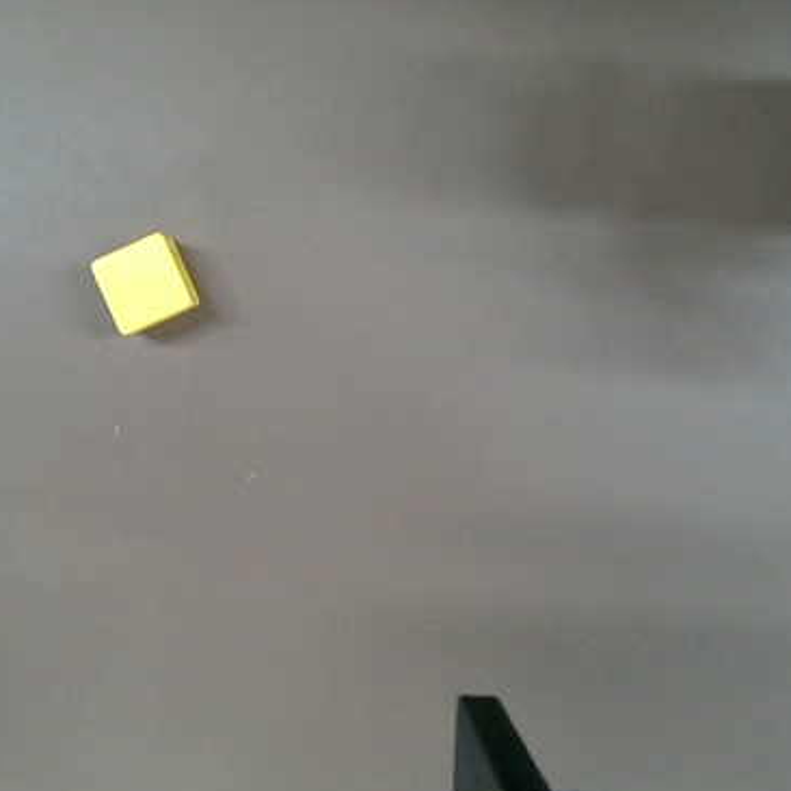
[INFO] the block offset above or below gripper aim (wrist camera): 9.9cm up.
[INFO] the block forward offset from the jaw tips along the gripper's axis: 36.5cm.
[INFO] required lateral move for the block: Left.
